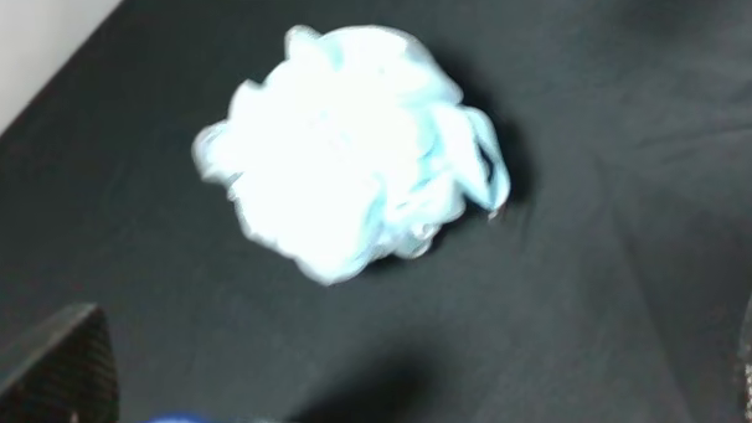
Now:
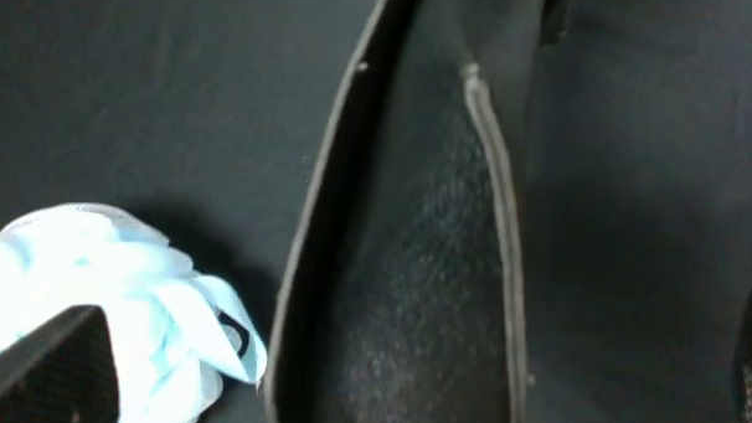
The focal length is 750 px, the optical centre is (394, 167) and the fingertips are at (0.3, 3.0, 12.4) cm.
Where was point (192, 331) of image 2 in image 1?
[453, 151]
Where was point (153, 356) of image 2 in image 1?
[420, 159]
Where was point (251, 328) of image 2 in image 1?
[499, 158]
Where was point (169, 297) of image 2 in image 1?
[439, 115]
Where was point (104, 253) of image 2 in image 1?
[396, 69]
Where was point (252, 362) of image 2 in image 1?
[494, 190]
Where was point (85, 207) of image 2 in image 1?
[386, 29]
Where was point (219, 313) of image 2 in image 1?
[476, 142]
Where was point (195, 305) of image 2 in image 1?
[460, 129]
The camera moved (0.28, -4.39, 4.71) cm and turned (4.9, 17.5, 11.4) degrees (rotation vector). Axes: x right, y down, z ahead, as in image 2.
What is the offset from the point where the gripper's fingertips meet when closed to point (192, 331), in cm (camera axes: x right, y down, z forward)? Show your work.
Same point in image 1: (453, 151)
Lens distortion: small
Corrected for the turn = (453, 151) rotated by (-4.9, -17.5, -11.4) degrees = (224, 227)
Parallax in y = 227 - 331 = -104 px
Pixels from centre = 227 - 167 = 60 px
Depth = (focal length * move down - pixels from centre * move ahead) / parallax = (750 * (-4.39) - 60 * 4.71) / (-104) = (-3292.5 - 282.6) / (-104) = -3575.1 / (-104) = 34.4 cm
Right of the camera = (x - centre x) * depth / focal length = (192 - 394) * 34.4 / 750 = -9.3 cm
Down from the camera = (y - centre y) * depth / focal length = (331 - 167) * 34.4 / 750 = 7.5 cm
From the fingertips = (right, down, depth) - fingertips = (-9.3, 7.5, 34.4) - (0.3, 3.0, 12.4) = (-9.6, 4.5, 22.0) cm
Between the fingers? no
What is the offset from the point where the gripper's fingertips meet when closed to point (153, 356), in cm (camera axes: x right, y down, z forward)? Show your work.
Same point in image 1: (420, 159)
Lens distortion: small
Corrected for the turn = (420, 159) rotated by (-4.9, -17.5, -11.4) degrees = (191, 243)
Parallax in y = 243 - 356 = -113 px
Pixels from centre = 243 - 167 = 76 px
Depth = (focal length * move down - pixels from centre * move ahead) / parallax = (750 * (-4.39) - 76 * 4.71) / (-113) = (-3292.5 - 357.96) / (-113) = -3650.46 / (-113) = 32.3 cm
Right of the camera = (x - centre x) * depth / focal length = (153 - 394) * 32.3 / 750 = -10.4 cm
Down from the camera = (y - centre y) * depth / focal length = (356 - 167) * 32.3 / 750 = 8.1 cm
From the fingertips = (right, down, depth) - fingertips = (-10.4, 8.1, 32.3) - (0.3, 3.0, 12.4) = (-10.7, 5.1, 19.9) cm
Between the fingers? no
